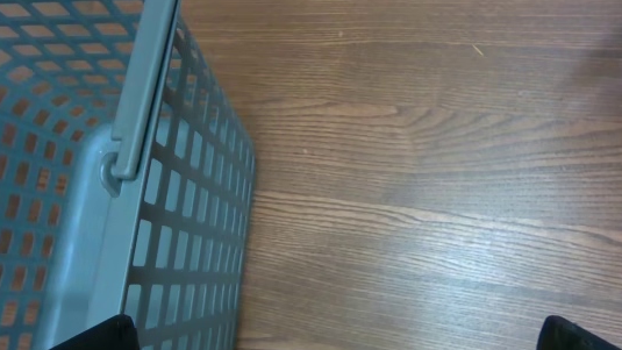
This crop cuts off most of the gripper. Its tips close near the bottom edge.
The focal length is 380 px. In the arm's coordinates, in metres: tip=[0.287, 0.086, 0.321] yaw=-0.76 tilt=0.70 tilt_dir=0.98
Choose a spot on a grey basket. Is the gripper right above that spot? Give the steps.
Grey basket: at (119, 238)
Going straight down, the gripper lands at: (371, 305)
Offset right in the picture ~ -0.113 m
Offset up in the picture ~ 0.036 m
Picture right, in the arm's axes = (cos(yaw), sin(yaw)) = (cos(-0.76), sin(-0.76)) = (0.725, -0.689)
Picture up, in the arm's axes = (-sin(yaw), cos(yaw)) = (0.689, 0.725)
Move = offset right * picture right + offset up * picture up = -0.113 * (0.725, -0.689) + 0.036 * (0.689, 0.725) = (-0.057, 0.104) m
Goal = tip + move = (0.287, 0.086) + (-0.057, 0.104) = (0.230, 0.190) m
Distance to move = sqrt((-0.057)**2 + 0.104**2) = 0.119 m
Lined up (within 0.02 m)? 0.119 >= 0.02, so no
